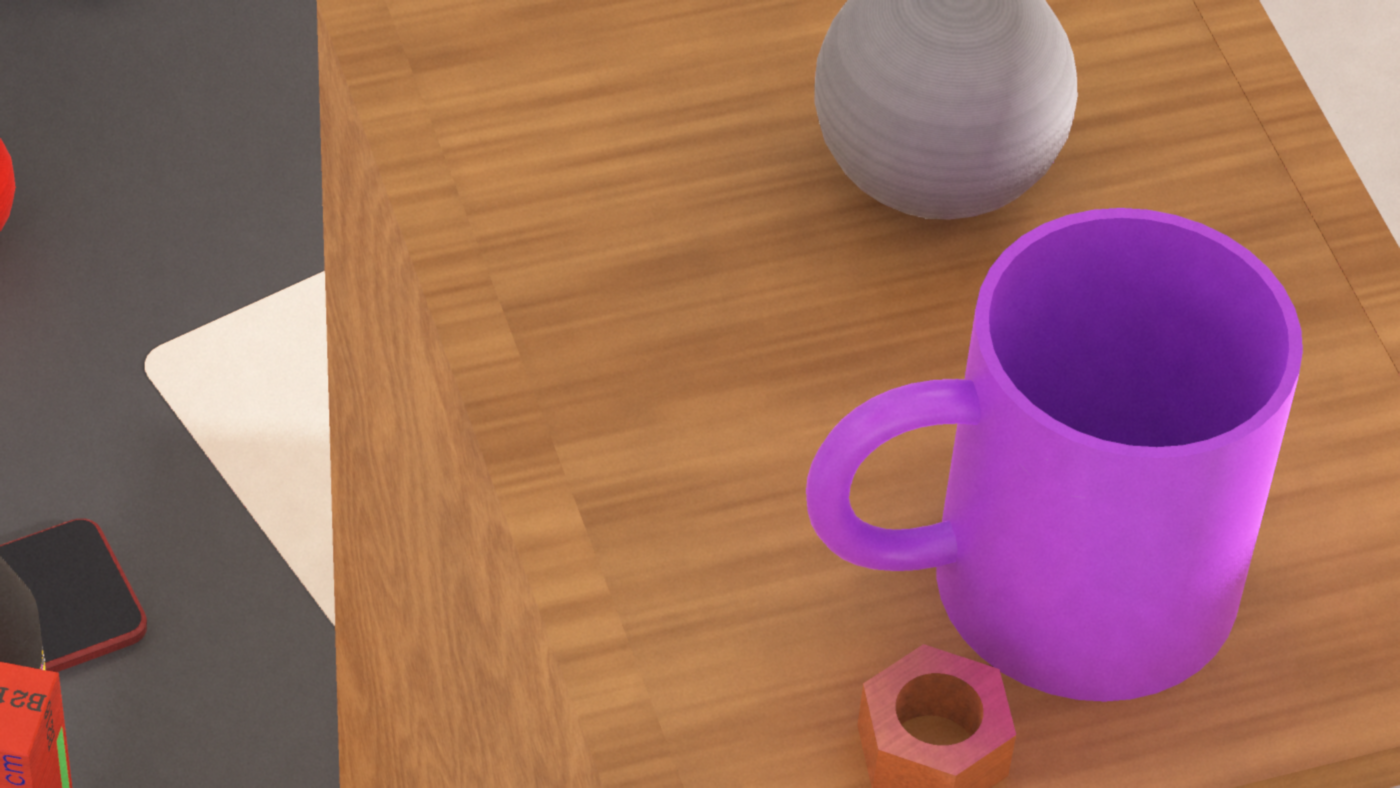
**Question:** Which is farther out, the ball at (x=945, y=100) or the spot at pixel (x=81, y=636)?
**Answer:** spot at pixel (x=81, y=636)

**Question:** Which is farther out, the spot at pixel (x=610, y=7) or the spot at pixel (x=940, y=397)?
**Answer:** spot at pixel (x=610, y=7)

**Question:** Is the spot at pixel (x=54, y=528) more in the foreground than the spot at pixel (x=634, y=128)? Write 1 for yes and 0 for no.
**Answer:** 0

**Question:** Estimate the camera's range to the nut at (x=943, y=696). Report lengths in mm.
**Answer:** 941

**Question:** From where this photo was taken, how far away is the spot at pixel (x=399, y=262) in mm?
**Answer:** 1046

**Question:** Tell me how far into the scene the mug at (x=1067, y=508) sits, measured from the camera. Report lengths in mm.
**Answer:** 901

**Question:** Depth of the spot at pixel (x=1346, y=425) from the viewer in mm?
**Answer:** 1010

